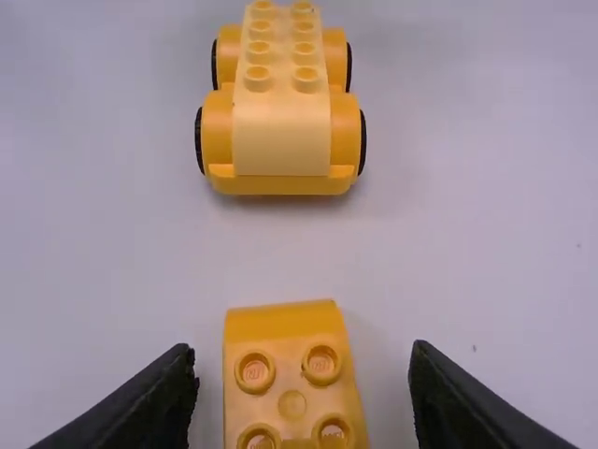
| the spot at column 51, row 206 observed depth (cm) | 14 |
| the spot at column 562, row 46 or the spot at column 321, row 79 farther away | spot at column 562, row 46 |
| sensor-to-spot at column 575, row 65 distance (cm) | 21 |
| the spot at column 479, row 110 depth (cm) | 18 |
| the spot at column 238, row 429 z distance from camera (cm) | 8 |
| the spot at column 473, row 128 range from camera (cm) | 17 |
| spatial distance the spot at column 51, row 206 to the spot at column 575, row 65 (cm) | 28 |
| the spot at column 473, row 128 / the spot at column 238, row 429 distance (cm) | 16 |
